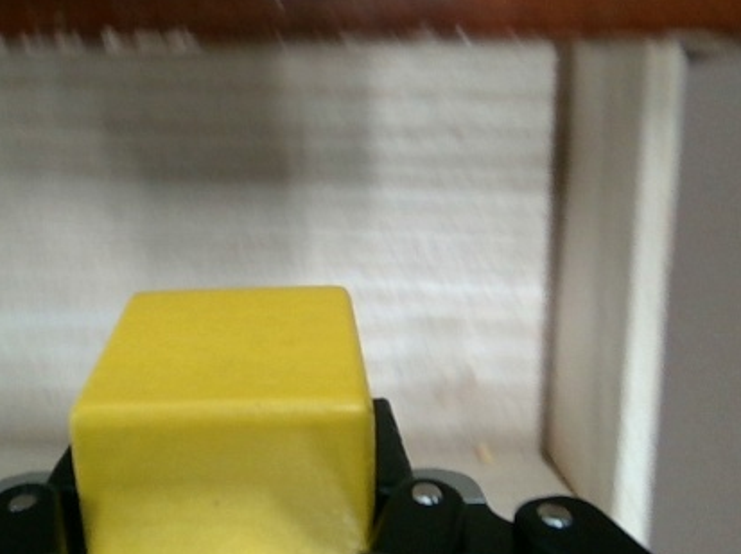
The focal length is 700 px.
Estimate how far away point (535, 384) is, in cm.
25.0
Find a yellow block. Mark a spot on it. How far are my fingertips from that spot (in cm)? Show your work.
Where the fingertips would meet: at (242, 431), depth: about 16.4 cm
Yellow block: at (225, 427), depth: about 11.5 cm
Ahead = object depth - fingertip depth = 11.5 - 16.4 = -4.9 cm
Right of the fingertips: about 0.0 cm
Down from the fingertips: about -1.8 cm
Straight-line distance = sqrt(ahead^2 + right^2 + down^2) = sqrt((-4.9)^2 + 0.0^2 + (-1.8)^2) = 5.2 cm
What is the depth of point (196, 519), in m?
0.118
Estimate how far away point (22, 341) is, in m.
0.250
